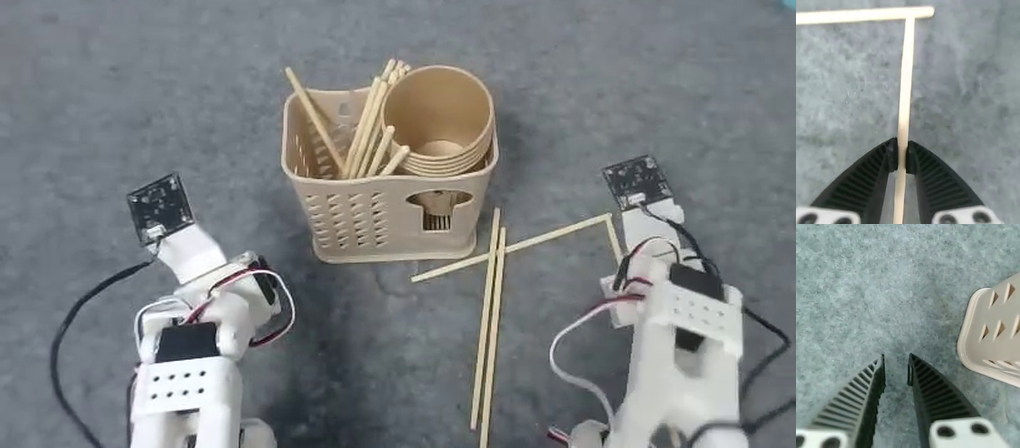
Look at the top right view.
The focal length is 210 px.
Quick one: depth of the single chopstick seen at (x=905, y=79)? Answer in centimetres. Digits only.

13.7

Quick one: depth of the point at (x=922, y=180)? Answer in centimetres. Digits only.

9.7

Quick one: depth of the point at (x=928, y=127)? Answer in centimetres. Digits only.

14.5

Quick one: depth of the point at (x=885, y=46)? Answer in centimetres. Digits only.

13.2

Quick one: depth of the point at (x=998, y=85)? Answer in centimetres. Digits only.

14.6

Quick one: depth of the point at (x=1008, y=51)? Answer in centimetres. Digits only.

14.3

